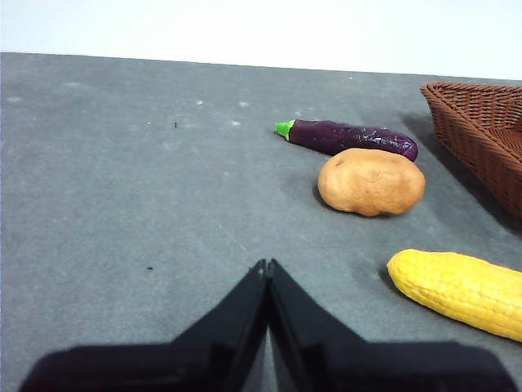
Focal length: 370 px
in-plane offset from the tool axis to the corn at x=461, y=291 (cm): right 12.3; down 6.7
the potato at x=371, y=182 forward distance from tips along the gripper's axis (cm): 18.8
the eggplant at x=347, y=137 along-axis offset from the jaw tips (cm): 30.3
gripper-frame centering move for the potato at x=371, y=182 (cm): right 9.0; down 2.8
